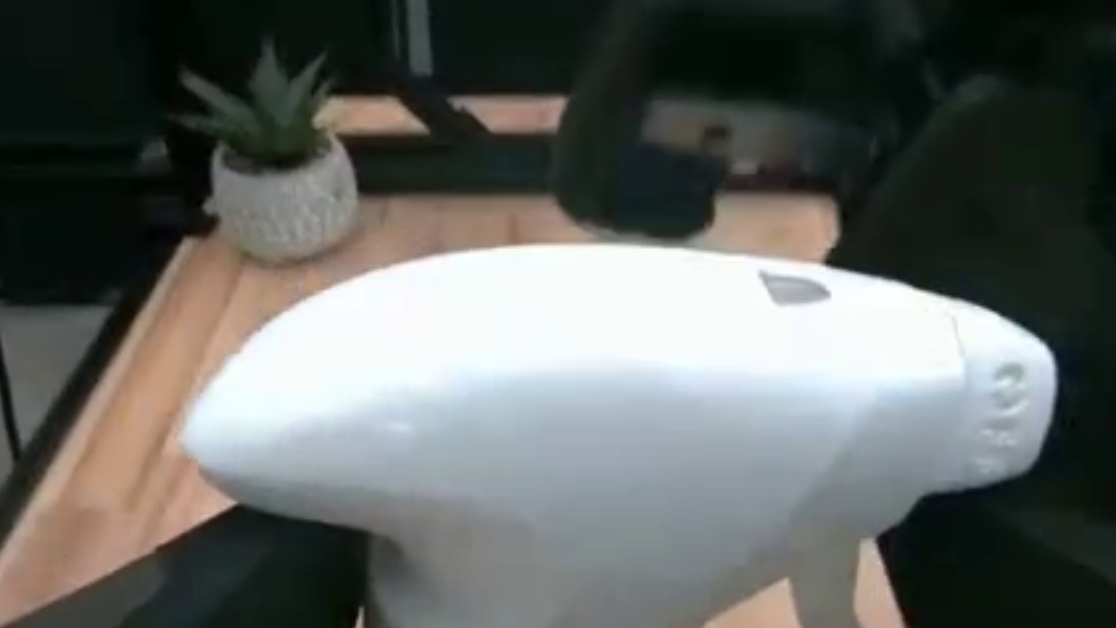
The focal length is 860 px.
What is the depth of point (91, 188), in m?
0.63
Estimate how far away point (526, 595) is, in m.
0.08
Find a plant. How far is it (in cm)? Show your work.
Pixel: (262, 125)
Opposite edges: (201, 100), (319, 113)
Apparent size = √((319 − 201)² + (113 − 100)²) = 119 px
Actual size ≈ 7.5 cm
Depth = focal length × actual size / apparent size = 860 × 7.5 / 119 = 54.2 cm
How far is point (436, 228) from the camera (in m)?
0.62
